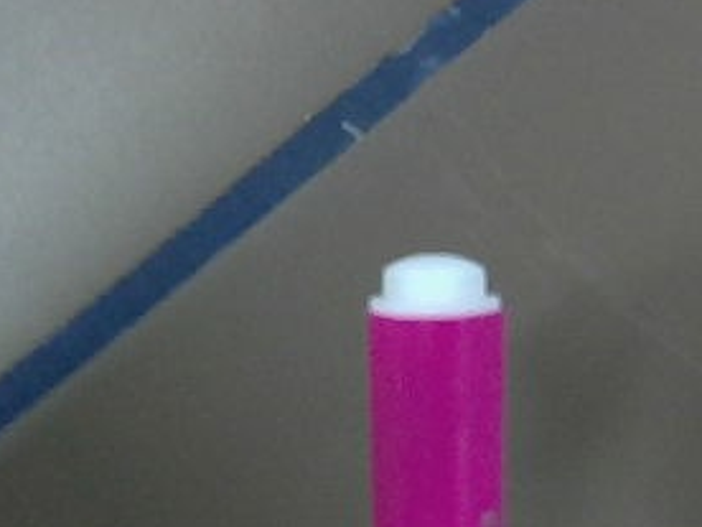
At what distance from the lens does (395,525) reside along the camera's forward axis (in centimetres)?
13.7

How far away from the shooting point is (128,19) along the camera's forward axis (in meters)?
0.260

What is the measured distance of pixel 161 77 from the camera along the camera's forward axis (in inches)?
10.28

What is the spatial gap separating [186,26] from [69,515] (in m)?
0.112

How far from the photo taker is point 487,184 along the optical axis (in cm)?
26.4

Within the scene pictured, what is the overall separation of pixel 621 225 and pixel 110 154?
0.114 m

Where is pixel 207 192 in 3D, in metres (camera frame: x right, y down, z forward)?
(-0.032, -0.015, 0.263)

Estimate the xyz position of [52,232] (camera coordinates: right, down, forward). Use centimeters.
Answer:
(-6.6, -0.7, 26.3)

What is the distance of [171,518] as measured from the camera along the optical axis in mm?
267

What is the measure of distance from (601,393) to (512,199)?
0.048m

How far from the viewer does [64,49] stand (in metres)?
0.260

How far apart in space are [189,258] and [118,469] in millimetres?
51

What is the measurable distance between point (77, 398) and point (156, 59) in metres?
0.077

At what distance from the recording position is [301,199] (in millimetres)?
263

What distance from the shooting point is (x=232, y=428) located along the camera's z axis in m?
0.266

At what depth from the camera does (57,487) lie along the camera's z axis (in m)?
0.266

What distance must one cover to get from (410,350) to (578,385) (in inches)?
5.59

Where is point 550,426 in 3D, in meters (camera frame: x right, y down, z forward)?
(0.046, 0.037, 0.268)
